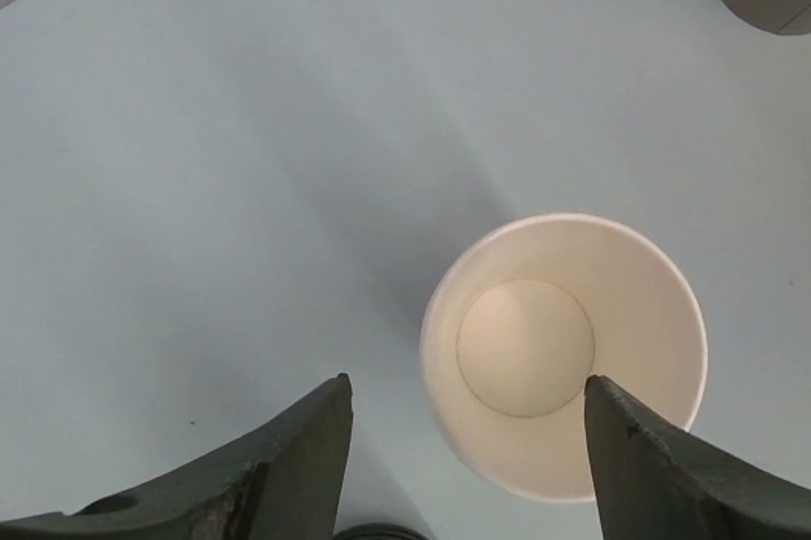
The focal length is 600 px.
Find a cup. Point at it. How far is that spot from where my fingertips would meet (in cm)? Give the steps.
Where the fingertips would meet: at (465, 391), depth ≈ 14.9 cm
Cup: at (557, 300), depth ≈ 26.9 cm
Forward = object depth − fingertip depth = 26.9 − 14.9 = 12.0 cm
Right of the fingertips ≈ 4.0 cm
Down from the fingertips ≈ -2.6 cm
Straight-line distance = √(forward² + right² + down²) = √(12.0² + 4.0² + (-2.6)²) = 12.9 cm
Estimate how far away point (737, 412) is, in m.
0.34
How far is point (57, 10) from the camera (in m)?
0.32
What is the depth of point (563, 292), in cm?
26.8
